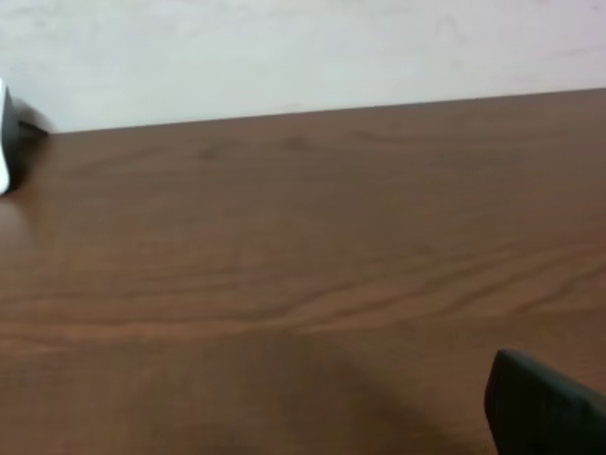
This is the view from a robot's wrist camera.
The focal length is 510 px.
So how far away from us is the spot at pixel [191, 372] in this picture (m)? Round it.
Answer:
Its depth is about 0.29 metres.
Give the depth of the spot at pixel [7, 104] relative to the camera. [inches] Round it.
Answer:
The spot at pixel [7, 104] sits about 18 inches away.
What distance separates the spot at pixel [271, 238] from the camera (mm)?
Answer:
Approximately 397 millimetres.
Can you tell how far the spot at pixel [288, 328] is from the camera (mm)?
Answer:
It's roughly 323 millimetres from the lens.
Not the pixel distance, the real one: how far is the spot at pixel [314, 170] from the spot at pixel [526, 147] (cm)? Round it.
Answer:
It's about 20 centimetres.
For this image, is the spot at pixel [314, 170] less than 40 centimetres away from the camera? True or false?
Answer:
false
